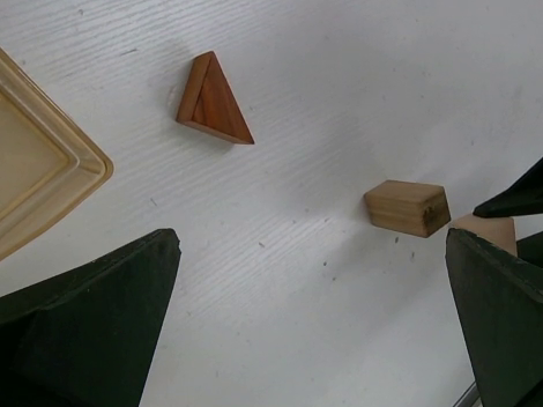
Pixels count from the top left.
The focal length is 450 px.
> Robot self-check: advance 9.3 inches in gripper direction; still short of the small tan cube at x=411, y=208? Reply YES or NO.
NO
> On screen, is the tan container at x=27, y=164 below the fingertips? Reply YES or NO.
NO
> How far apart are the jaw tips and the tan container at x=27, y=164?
7 inches
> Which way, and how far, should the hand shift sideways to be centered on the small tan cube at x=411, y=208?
Right by 3 inches
